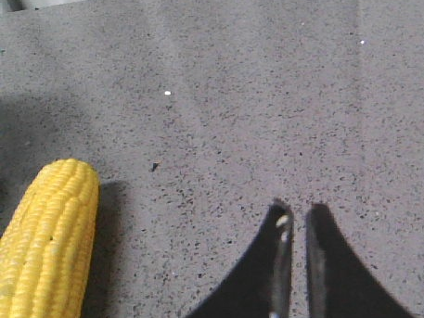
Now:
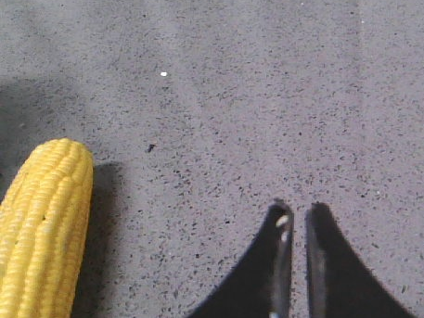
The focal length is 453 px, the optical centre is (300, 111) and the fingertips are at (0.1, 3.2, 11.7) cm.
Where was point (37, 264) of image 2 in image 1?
[44, 285]
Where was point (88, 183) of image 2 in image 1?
[93, 202]
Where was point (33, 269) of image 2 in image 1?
[41, 289]
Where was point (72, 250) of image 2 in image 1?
[78, 270]
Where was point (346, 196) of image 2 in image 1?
[346, 216]
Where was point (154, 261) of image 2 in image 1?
[158, 281]
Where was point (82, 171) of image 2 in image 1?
[88, 191]
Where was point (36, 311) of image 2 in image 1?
out of view
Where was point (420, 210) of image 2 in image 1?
[418, 232]
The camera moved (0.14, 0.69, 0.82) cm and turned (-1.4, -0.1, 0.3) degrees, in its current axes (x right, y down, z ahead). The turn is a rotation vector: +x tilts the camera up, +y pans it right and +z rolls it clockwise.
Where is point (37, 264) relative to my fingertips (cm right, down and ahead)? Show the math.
Same point in image 1: (44, 285)
Lens distortion: small, but there's too little parallax to triangulate reliably
Depth ~ 22.2 cm
Right of the camera = (x - centre x) * depth / focal length = (37 - 300) * 22.2 / 453 = -12.9 cm
Down from the camera = (y - centre y) * depth / focal length = (264 - 111) * 22.2 / 453 = 7.5 cm
From the fingertips = (right, down, depth) - fingertips = (-12.9, 7.5, 22.2) - (0.1, 3.2, 11.7) = (-13.0, 4.3, 10.5) cm
Between the fingers? no
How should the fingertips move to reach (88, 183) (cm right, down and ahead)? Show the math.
Same point in image 1: (93, 202)
Lens distortion: small
With the camera's turn undone = (93, 202) rotated by (1.4, 0.1, -0.3) degrees = (95, 192)
Parallax in y = 192 - 183 = 9 px, too small to triangulate
Depth ~ 28.3 cm
Right of the camera ~ -13.1 cm
Down from the camera ~ 4.4 cm
From the fingertips = (right, down, depth) - fingertips = (-13.1, 4.4, 28.3) - (0.1, 3.2, 11.7) = (-13.2, 1.2, 16.6) cm
Between the fingers? no
